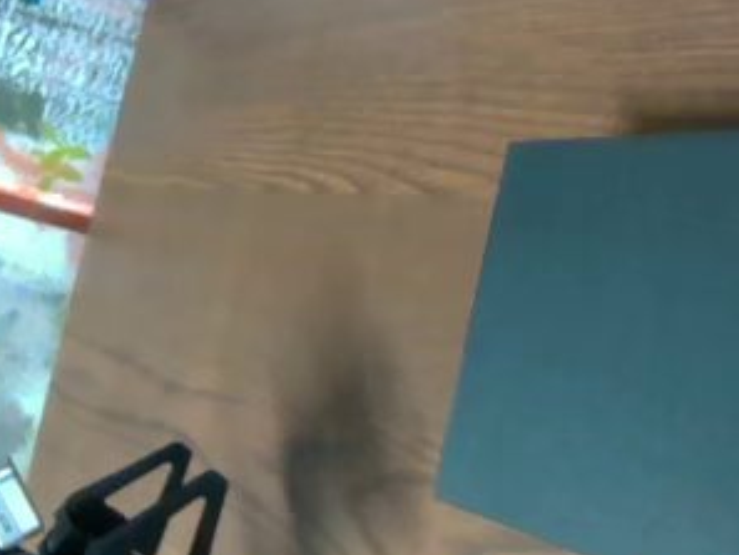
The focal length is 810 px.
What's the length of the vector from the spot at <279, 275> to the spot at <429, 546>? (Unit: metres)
The distance from the spot at <279, 275> to the spot at <429, 546> is 0.276 metres.

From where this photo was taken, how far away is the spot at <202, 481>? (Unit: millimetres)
The depth of the spot at <202, 481> is 449 millimetres.

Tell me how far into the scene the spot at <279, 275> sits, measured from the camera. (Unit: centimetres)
The range from the camera to the spot at <279, 275> is 68.3 centimetres.

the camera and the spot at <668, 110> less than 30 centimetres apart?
No.

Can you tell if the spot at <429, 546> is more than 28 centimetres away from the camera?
Yes.

